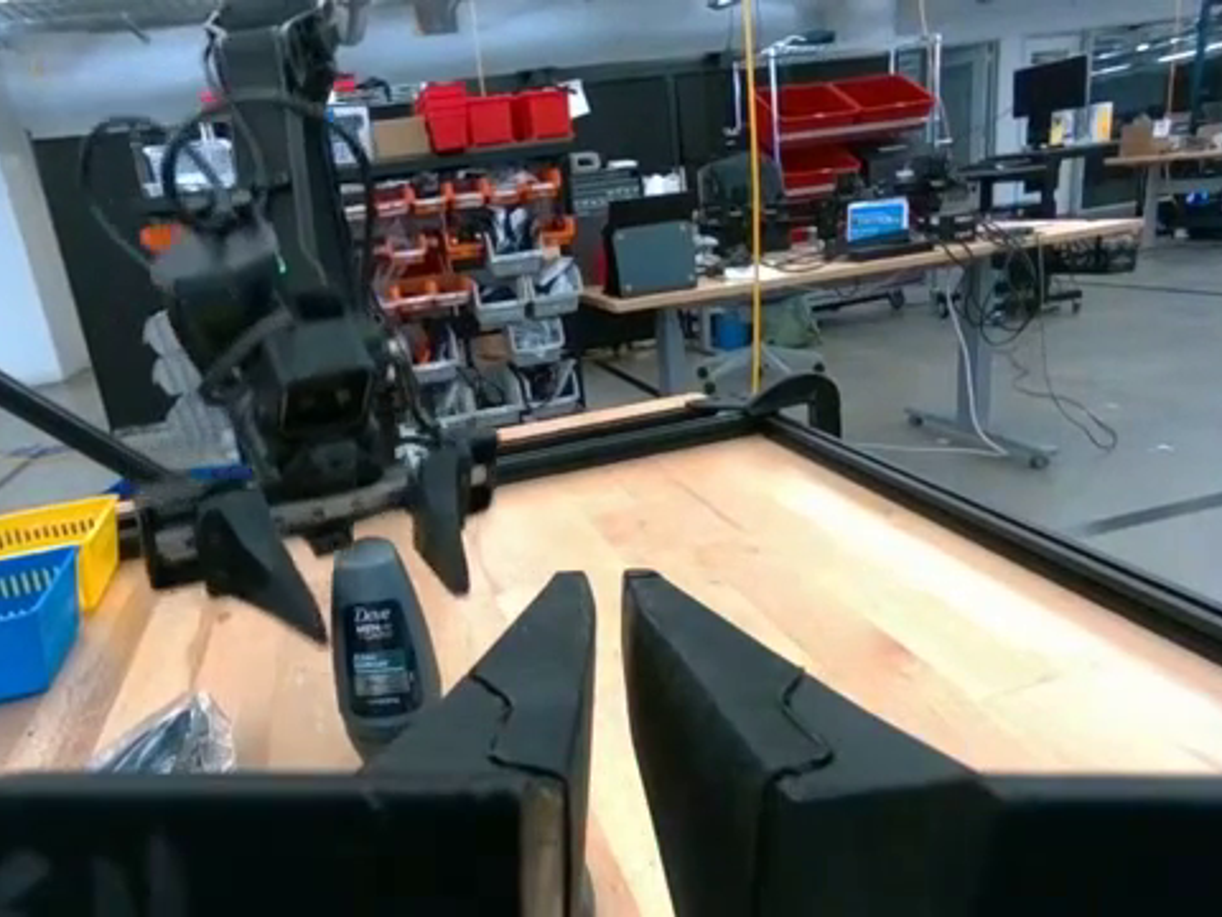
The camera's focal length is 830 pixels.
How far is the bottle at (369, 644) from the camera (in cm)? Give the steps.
True size ≈ 4.0 cm
Edges: (334, 654), (425, 631)
Size in the image = √((425 − 334)² + (654 − 631)²) = 94 px
Depth = focal length × true size / size in the image = 830 × 4.0 / 94 = 35.3 cm
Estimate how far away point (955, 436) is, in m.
3.04
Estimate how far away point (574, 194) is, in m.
2.40
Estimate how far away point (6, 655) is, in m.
0.48
